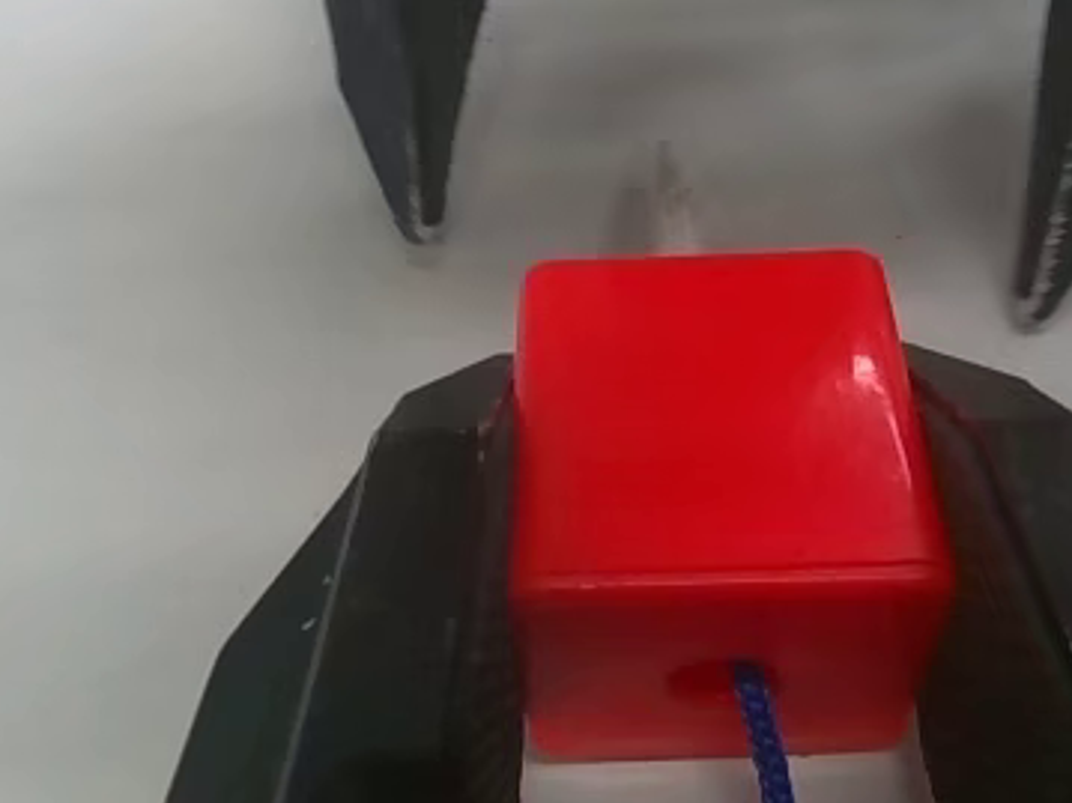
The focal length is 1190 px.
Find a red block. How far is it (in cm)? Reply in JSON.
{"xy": [727, 488], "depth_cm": 7.8}
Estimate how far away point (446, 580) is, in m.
0.066
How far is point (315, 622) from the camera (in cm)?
6.7
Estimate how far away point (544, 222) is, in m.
0.124
